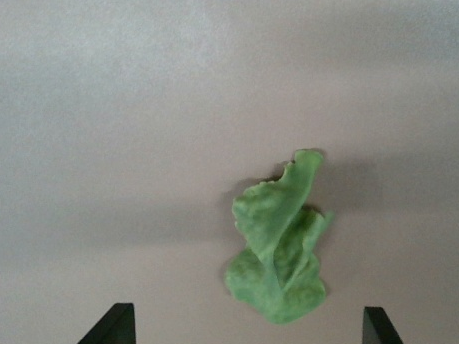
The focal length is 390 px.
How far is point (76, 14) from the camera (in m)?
0.231
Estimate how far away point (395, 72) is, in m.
0.238
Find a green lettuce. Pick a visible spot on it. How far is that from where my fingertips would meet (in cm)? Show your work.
Where the fingertips would meet: pixel (249, 325), depth ≈ 16.4 cm
Green lettuce: pixel (274, 274), depth ≈ 24.0 cm
Forward = object depth - fingertip depth = 24.0 - 16.4 = 7.6 cm
Right of the fingertips ≈ 1.1 cm
Down from the fingertips ≈ -0.3 cm
Straight-line distance = √(forward² + right² + down²) = √(7.6² + 1.1² + (-0.3)²) = 7.7 cm
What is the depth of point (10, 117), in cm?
25.3
